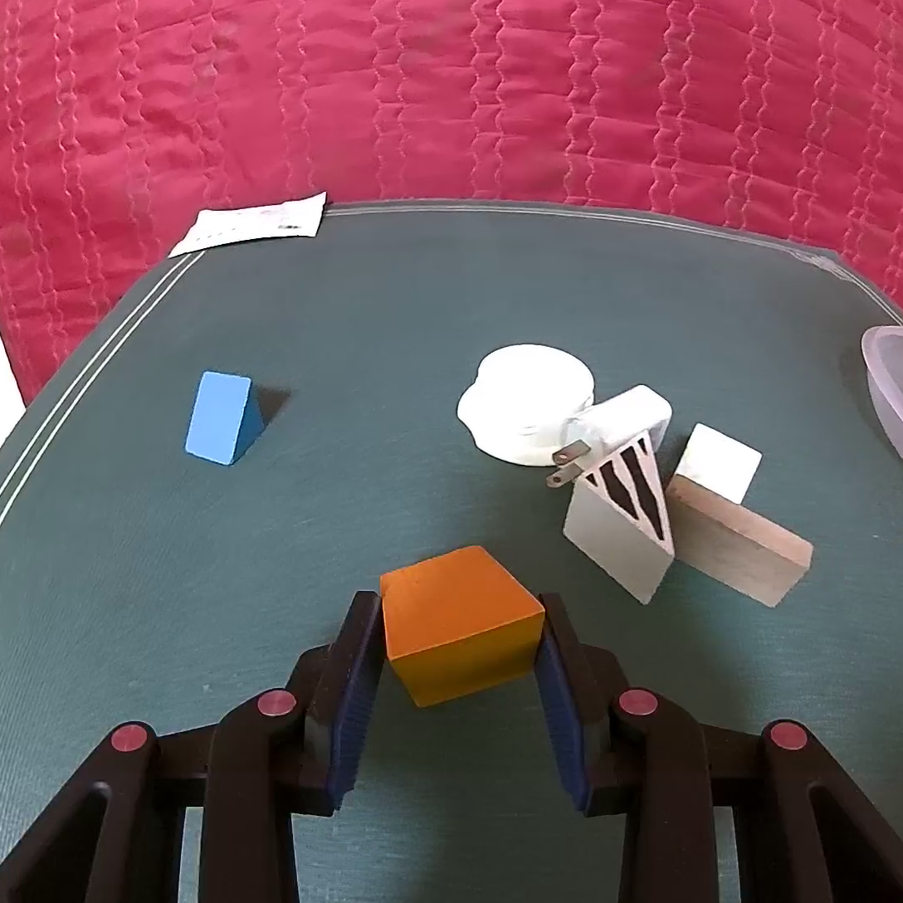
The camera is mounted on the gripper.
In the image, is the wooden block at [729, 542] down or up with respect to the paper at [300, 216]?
down

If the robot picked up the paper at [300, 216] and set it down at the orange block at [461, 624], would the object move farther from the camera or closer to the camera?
closer

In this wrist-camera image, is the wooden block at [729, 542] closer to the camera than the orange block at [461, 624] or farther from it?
farther

